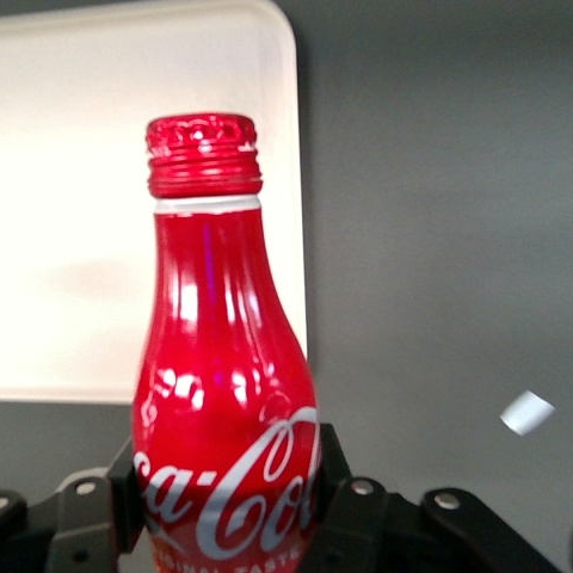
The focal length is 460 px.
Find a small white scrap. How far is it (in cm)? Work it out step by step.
Pixel: (524, 413)
Opposite edges: (510, 429), (541, 398)
Size in pixels = √((541 − 510)² + (429 − 398)²) = 44 px
Real size ≈ 3.0 cm
Distance from the camera = focal length × real size / size in pixels = 460 × 3.0 / 44 = 31.4 cm
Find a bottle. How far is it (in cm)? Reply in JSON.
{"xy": [219, 370], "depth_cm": 9.8}
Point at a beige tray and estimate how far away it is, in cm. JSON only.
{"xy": [14, 215], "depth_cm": 32.7}
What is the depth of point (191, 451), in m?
0.099
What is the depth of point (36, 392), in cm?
35.8
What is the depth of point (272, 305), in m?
0.104
